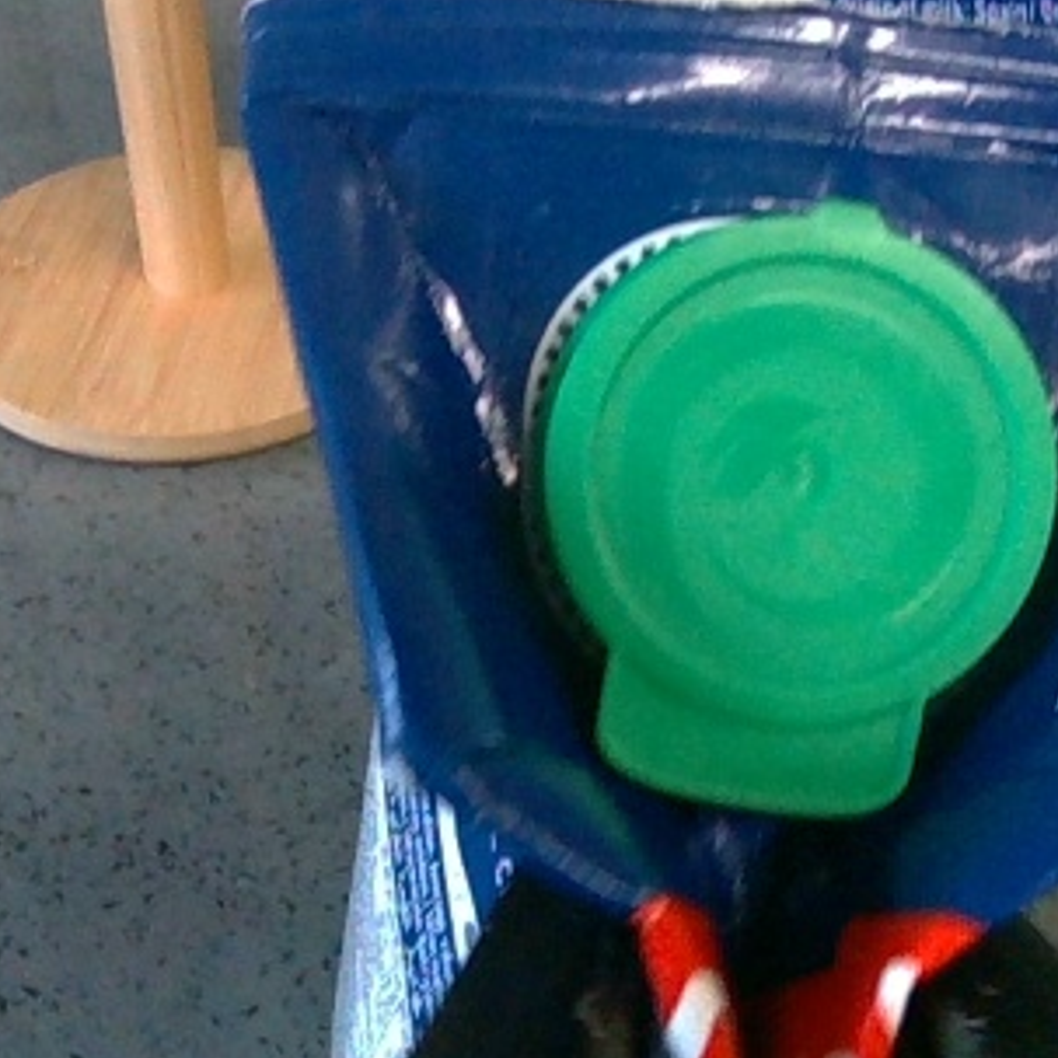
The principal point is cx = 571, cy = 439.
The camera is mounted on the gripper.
Measured from the camera, what are the coordinates of the wooden mug tree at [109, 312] along x forward, y right, z up? Please use centimetres.
Answer:
[35.3, -11.8, 3.2]
